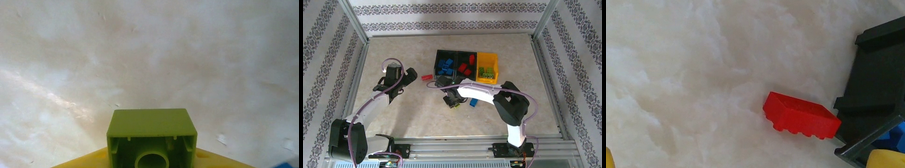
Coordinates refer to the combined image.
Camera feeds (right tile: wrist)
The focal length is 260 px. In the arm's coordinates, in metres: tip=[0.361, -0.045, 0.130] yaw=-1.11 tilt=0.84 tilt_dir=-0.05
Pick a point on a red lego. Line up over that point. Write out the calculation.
Red lego: pixel (800, 115)
Spot straight below the gripper: (665, 147)
Error right in the picture ~ 0.101 m
Error up in the picture ~ 0.026 m
Picture right, in the arm's axes = (cos(yaw), sin(yaw)) = (cos(-1.11), sin(-1.11)) = (0.445, -0.896)
Picture up, in the arm's axes = (-sin(yaw), cos(yaw)) = (0.896, 0.445)
Move = error right * picture right + error up * picture up = 0.101 * (0.445, -0.896) + 0.026 * (0.896, 0.445) = (0.068, -0.079) m
New position = tip + move = (0.361, -0.045) + (0.068, -0.079) = (0.429, -0.124) m
Distance to move = sqrt(0.068**2 + (-0.079)**2) = 0.104 m
Lined up to begin with (within 0.02 m)? 0.104 >= 0.02, so no
